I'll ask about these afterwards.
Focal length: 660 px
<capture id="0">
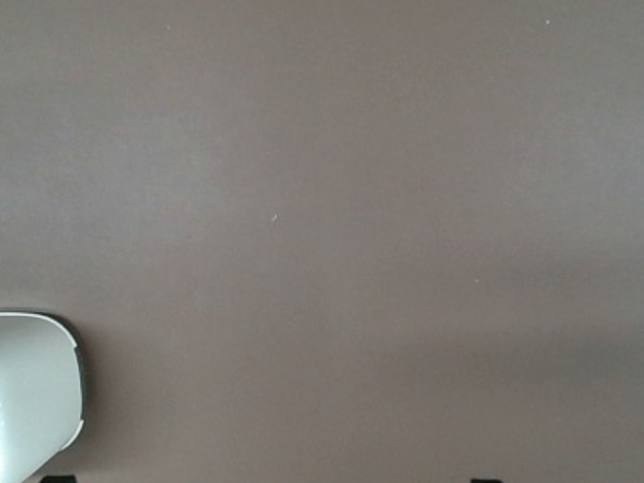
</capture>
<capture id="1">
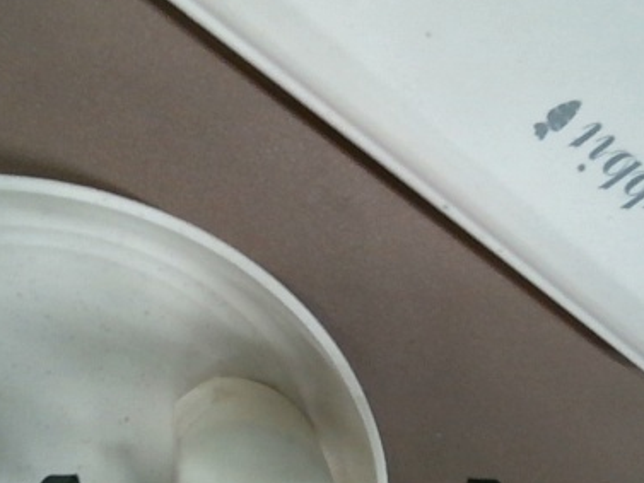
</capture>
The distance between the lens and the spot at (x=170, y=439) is 0.177 metres.
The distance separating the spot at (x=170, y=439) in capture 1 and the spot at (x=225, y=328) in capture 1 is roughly 0.035 metres.
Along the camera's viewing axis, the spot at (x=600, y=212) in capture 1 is 0.202 metres out.
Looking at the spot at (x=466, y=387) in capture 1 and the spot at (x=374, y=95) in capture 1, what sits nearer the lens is the spot at (x=374, y=95) in capture 1.
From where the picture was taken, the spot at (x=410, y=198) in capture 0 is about 0.610 metres away.
